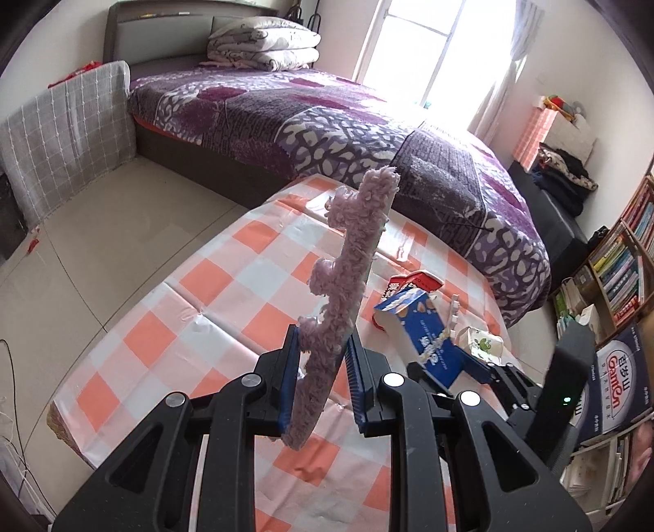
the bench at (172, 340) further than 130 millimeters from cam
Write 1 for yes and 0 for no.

1

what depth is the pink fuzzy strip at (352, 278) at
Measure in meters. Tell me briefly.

The pink fuzzy strip at (352, 278) has a depth from the camera of 0.100 meters.

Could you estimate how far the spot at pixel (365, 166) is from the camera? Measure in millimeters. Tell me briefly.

Relative to the camera, the spot at pixel (365, 166) sits at a depth of 538 millimeters.

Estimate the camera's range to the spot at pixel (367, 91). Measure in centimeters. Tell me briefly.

The distance from the camera to the spot at pixel (367, 91) is 127.6 centimeters.

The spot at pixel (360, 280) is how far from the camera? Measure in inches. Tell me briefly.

In this image, the depth of the spot at pixel (360, 280) is roughly 3.9 inches.

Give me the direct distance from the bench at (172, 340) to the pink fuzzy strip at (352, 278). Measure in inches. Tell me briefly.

distance from the bench at (172, 340) to the pink fuzzy strip at (352, 278) is roughly 10.0 inches

